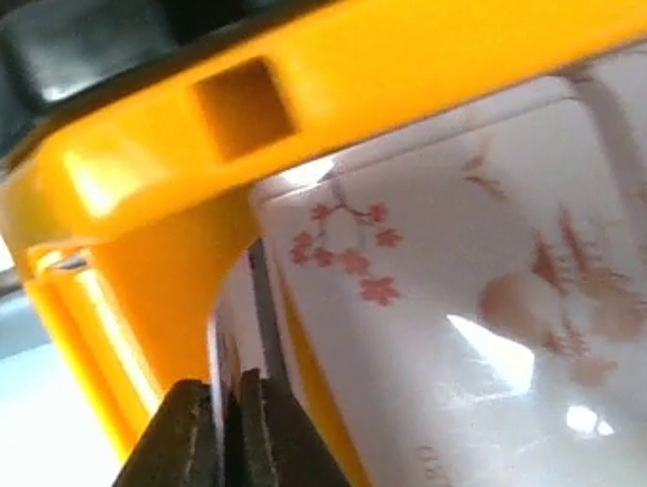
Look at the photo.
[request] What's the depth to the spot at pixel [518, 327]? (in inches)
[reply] Around 4.7 in.
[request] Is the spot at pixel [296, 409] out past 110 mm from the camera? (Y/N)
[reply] N.
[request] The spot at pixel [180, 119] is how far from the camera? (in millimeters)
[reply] Around 63 mm.
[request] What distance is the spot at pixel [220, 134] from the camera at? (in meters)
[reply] Around 0.063 m.
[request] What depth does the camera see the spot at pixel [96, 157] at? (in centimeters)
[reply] Around 6.4 cm.
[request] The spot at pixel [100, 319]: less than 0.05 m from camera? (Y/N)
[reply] N.
